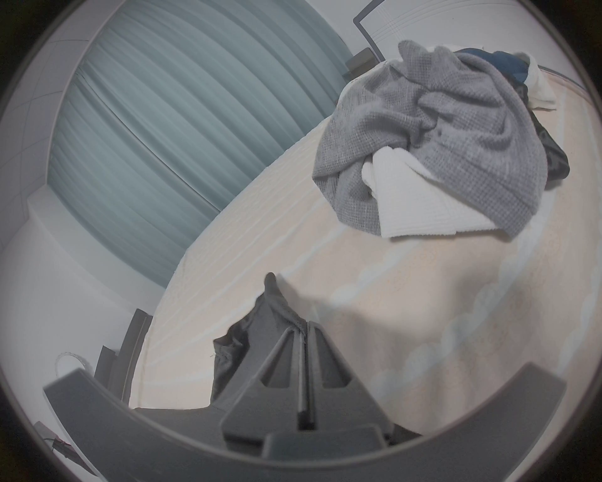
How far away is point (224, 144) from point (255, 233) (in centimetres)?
111.8

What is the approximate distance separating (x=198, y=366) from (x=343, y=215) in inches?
12.71

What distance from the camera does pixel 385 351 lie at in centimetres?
9.0

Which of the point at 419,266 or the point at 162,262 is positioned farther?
the point at 162,262

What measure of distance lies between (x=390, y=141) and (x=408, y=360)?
0.584 ft

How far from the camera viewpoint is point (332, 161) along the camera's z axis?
0.176m

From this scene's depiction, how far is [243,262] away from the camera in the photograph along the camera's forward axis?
1.028ft

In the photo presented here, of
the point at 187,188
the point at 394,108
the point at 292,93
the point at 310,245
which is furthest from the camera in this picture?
the point at 187,188

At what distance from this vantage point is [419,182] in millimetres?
100

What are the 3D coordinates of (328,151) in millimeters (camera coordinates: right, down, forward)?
(33, -106, 176)

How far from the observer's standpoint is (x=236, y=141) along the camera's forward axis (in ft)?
3.524

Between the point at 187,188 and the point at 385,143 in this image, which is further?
the point at 187,188

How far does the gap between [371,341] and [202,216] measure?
163.0cm

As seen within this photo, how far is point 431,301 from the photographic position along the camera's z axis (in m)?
0.089

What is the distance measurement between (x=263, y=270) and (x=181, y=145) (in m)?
1.414

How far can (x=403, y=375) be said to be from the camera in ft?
0.239

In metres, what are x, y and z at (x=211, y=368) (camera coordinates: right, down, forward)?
(-0.130, 0.186, 0.181)

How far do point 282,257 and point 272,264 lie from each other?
0.020 metres

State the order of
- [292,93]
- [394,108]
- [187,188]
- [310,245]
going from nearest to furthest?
1. [394,108]
2. [310,245]
3. [292,93]
4. [187,188]

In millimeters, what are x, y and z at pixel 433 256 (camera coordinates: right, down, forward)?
(104, 12, 105)

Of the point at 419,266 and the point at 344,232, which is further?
the point at 344,232

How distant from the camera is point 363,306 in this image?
0.121 metres

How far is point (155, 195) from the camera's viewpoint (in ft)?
3.834
